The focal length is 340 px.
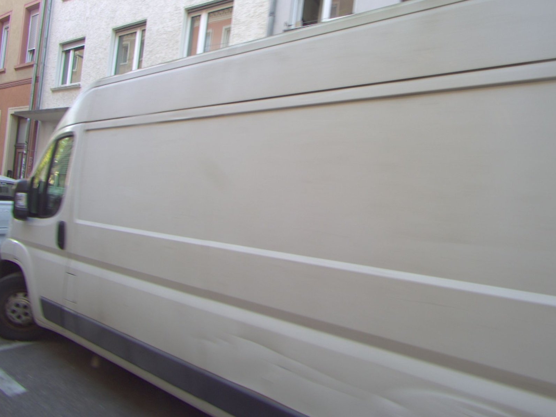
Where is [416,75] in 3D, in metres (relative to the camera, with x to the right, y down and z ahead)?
(0.45, -0.41, 1.10)

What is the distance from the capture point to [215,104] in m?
1.96

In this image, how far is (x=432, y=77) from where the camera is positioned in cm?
110

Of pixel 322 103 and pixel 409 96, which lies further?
pixel 322 103

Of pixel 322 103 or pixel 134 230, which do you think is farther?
pixel 134 230

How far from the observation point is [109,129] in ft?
8.29

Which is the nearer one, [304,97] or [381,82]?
[381,82]

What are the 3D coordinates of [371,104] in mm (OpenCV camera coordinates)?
(346, -371, 1261)

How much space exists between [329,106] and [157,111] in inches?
53.5

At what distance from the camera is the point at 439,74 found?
1.07 meters

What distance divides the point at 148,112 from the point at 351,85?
1.53 metres

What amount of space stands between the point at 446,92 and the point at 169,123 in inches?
62.6

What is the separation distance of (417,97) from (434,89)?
0.06 metres

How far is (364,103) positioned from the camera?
1262 mm

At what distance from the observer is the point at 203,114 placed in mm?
2000

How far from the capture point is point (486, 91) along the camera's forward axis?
1044 millimetres

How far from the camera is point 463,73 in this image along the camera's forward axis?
1046 mm

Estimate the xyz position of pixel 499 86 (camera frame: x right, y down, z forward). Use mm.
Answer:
(649, -346, 989)

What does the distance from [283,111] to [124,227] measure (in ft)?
4.68

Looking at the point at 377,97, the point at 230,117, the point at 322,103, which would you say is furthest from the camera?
the point at 230,117

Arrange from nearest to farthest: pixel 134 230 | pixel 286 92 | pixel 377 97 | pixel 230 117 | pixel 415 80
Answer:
pixel 415 80, pixel 377 97, pixel 286 92, pixel 230 117, pixel 134 230

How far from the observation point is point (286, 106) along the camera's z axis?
1.55 meters

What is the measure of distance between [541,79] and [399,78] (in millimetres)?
473
